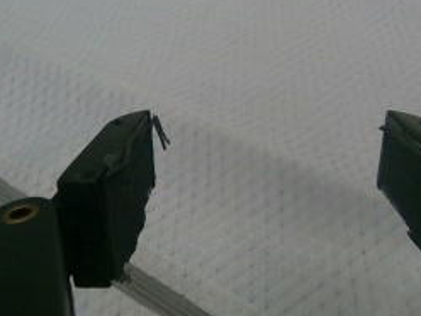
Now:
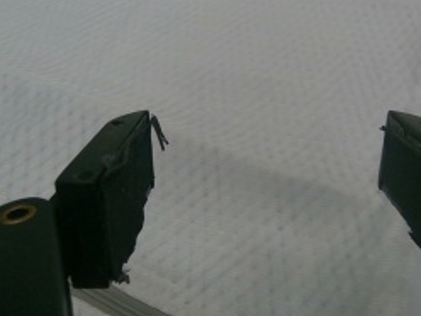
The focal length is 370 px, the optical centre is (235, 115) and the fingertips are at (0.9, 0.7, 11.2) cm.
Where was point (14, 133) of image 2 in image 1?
[87, 132]
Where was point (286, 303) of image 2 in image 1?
out of view
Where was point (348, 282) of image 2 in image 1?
out of view
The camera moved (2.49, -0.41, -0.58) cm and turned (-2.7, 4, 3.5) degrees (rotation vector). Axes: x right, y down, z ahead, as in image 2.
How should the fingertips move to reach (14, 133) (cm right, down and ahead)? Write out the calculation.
Match in image 1: (87, 132)
Lens distortion: small
Corrected for the turn = (87, 132) rotated by (2.7, -4, -3.5) degrees = (57, 125)
Disparity in x = 57 - 14 = 43 px
Pixels from centre = 57 - 235 = -178 px
Depth = (focal length · move right - pixels from centre · move ahead) / disparity = (370 · 2.49 - (-178) · (-0.58)) / 43 = (921.3 - 103.24) / 43 = 818.06 / 43 = 19.0 cm
Right of the camera = (x - centre x) · depth / focal length = (14 - 235) · 19.0 / 370 = -11.3 cm
Down from the camera = (y - centre y) · depth / focal length = (133 - 115) · 19.0 / 370 = 0.9 cm
From the fingertips = (right, down, depth) - fingertips = (-11.3, 0.9, 19.0) - (0.9, 0.7, 11.2) = (-12.2, 0.2, 7.8) cm
If I closed now, would that point be between the fingertips? no
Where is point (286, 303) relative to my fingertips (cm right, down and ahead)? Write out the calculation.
Match in image 1: out of view, so can't triangulate
Depth by eye ≈ 14.5 cm
Right of the camera = (x - centre x) · depth / focal length = (286 - 235) · 14.5 / 370 = 2.0 cm
Down from the camera = (y - centre y) · depth / focal length = (303 - 115) · 14.5 / 370 = 7.4 cm
From the fingertips = (right, down, depth) - fingertips = (2.0, 7.4, 14.5) - (0.9, 0.7, 11.2) = (1.1, 6.7, 3.3) cm
If I closed now, would that point be between the fingertips? no
